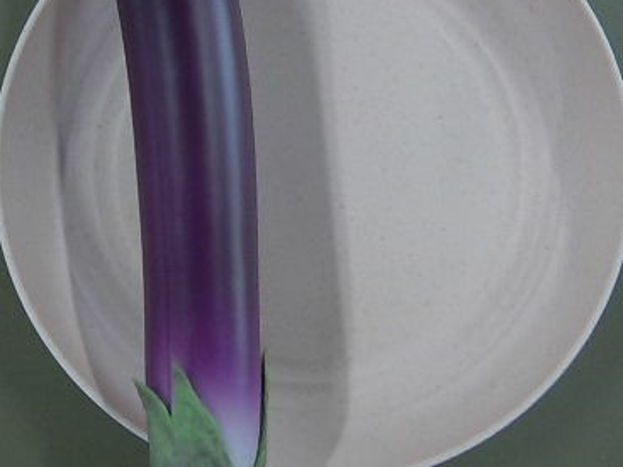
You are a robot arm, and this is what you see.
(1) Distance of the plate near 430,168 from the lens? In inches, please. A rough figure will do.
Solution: 12 inches
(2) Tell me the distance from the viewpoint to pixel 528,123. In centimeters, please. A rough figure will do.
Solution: 31 centimeters
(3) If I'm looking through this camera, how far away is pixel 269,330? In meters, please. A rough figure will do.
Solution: 0.30 meters
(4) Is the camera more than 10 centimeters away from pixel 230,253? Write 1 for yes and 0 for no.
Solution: 1
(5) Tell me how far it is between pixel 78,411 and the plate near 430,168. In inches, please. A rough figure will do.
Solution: 6 inches
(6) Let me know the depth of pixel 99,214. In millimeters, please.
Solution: 293 millimeters
